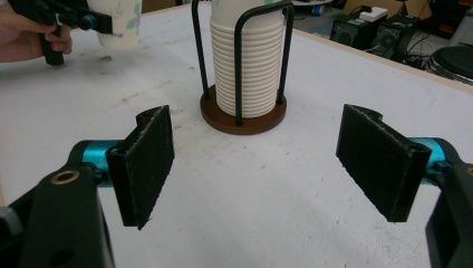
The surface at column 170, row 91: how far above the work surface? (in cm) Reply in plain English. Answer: It's 0.0 cm up.
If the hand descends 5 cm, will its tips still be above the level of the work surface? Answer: yes
